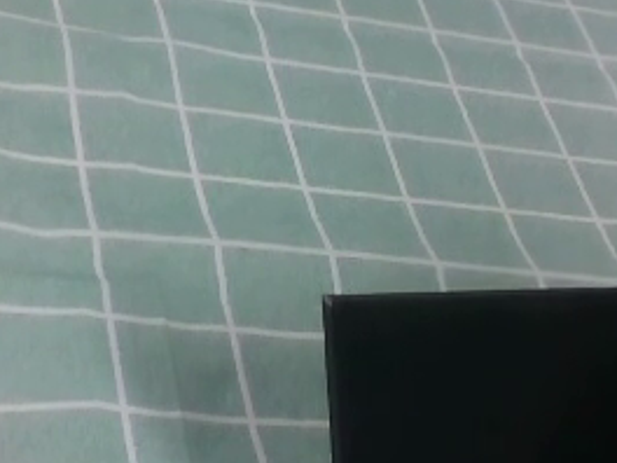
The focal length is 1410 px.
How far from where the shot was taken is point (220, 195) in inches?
22.26

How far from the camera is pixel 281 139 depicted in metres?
0.604

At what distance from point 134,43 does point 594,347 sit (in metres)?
0.264

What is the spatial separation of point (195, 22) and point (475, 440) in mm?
288

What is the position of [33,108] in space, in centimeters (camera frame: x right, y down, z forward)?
(-11.0, -4.9, 56.1)

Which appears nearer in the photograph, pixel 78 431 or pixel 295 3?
pixel 78 431

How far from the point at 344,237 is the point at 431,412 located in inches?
6.61

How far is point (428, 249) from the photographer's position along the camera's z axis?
1.930 feet

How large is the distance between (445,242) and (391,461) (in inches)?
7.81

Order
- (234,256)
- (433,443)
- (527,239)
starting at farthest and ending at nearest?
(527,239)
(234,256)
(433,443)

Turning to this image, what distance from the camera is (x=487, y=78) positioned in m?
0.690

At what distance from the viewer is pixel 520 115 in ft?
2.224

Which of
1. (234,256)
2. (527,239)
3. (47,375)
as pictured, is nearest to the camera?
(47,375)

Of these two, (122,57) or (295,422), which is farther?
(122,57)

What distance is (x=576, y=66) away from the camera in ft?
2.377

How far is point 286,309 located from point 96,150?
0.100 metres

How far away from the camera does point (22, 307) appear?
488mm

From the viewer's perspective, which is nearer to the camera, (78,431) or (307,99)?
(78,431)

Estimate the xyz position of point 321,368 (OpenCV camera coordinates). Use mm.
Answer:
(5, 50, 521)

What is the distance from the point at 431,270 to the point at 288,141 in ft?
0.274

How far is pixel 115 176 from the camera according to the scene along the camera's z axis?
1.806 feet

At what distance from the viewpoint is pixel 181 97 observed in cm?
59.9

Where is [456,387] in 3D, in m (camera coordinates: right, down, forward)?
(0.044, 0.046, 0.421)
